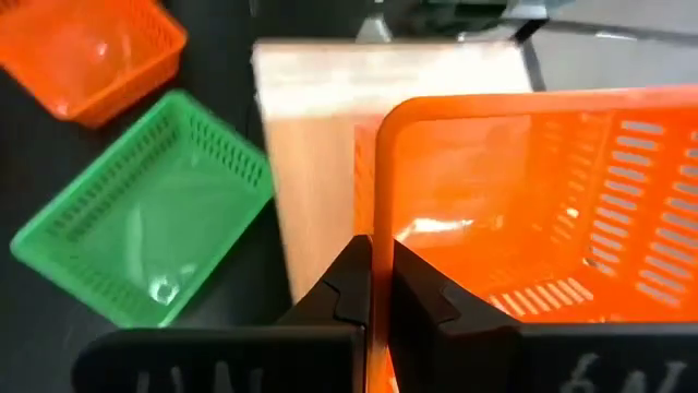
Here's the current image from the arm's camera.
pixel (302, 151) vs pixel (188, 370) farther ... pixel (302, 151)
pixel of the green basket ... (143, 213)
